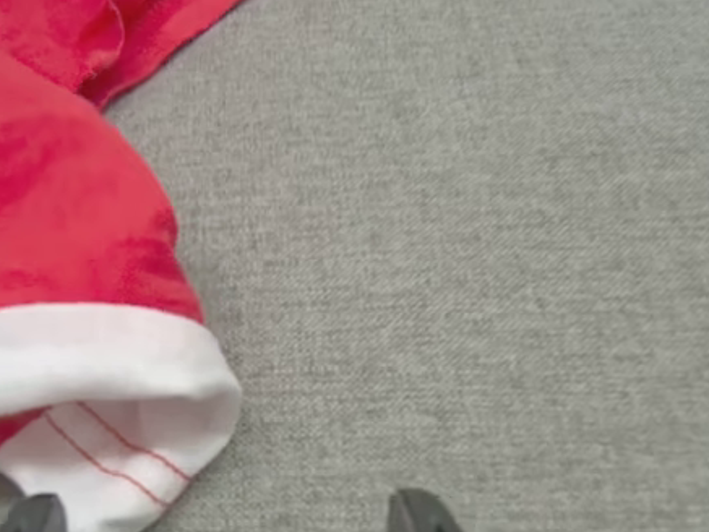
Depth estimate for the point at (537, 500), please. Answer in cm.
11.6cm.

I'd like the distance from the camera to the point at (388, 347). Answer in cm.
13.3cm.

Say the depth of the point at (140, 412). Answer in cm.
10.9cm.

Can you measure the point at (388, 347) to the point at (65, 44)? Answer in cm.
10.4cm.

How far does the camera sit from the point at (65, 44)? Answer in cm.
18.1cm.

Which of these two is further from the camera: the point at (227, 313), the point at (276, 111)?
The point at (276, 111).

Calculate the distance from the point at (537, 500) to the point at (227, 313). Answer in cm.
5.8cm.

